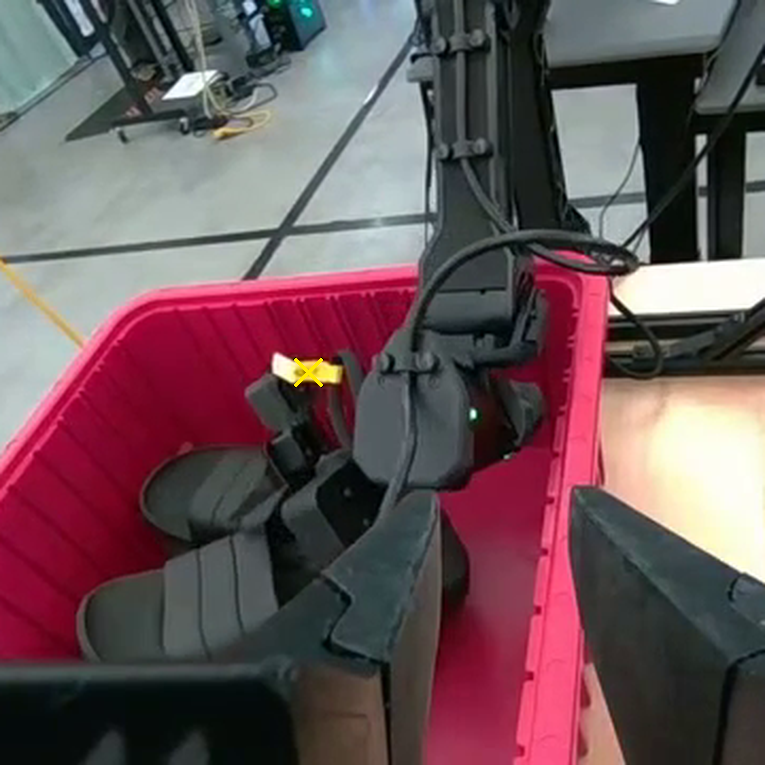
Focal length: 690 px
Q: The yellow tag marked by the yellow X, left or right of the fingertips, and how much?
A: 0.094 metres left
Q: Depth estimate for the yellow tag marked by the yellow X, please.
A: 0.450 metres
